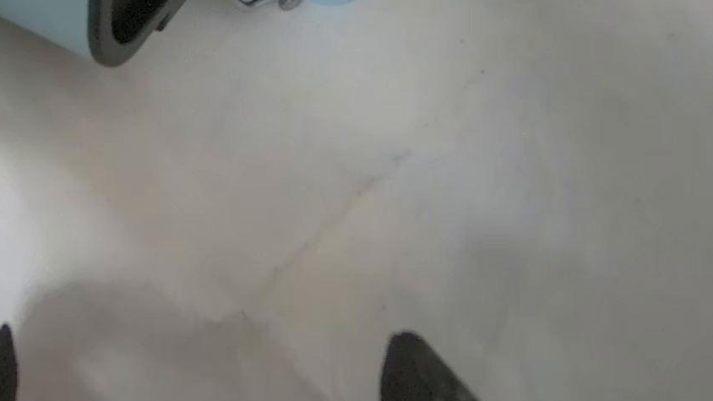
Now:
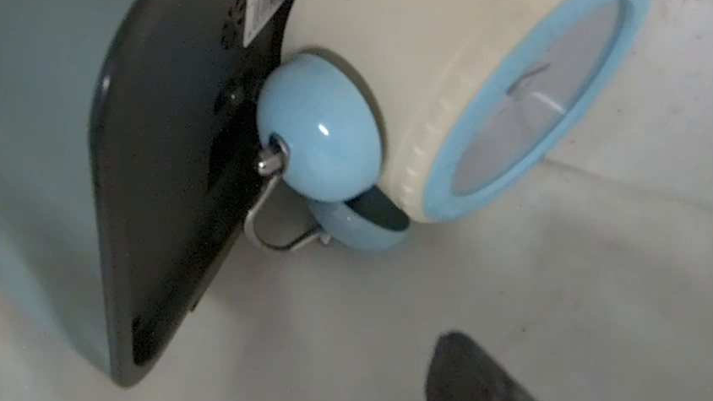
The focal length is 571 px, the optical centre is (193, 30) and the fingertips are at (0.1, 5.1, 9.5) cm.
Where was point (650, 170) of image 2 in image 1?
out of view
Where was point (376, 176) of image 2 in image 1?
out of view
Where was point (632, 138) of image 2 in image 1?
out of view
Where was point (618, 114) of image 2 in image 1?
out of view
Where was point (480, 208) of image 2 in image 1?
out of view
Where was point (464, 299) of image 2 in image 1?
[425, 51]
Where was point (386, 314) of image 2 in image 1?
[351, 70]
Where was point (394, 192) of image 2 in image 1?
out of view
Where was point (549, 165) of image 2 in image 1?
out of view
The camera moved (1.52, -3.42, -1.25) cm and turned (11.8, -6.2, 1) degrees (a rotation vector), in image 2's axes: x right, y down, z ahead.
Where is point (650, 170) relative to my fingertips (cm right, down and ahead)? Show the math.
In image 1: out of view, so can't triangulate
Depth by eye ≈ 15.6 cm
Right of the camera ≈ 12.5 cm
Down from the camera ≈ 3.6 cm
Offset = (right, down, depth) - fingertips = (12.5, 3.6, 15.6) - (0.1, 5.1, 9.5) = (12.4, -1.5, 6.1) cm
If I closed now, would that point be between the fingertips? no
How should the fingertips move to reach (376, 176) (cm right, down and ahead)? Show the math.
In image 1: out of view, so can't triangulate
Depth by eye ≈ 13.7 cm
Right of the camera ≈ 4.4 cm
Down from the camera ≈ 3.3 cm
Offset = (right, down, depth) - fingertips = (4.4, 3.3, 13.7) - (0.1, 5.1, 9.5) = (4.3, -1.8, 4.2) cm
If I closed now, would that point be between the fingertips? no
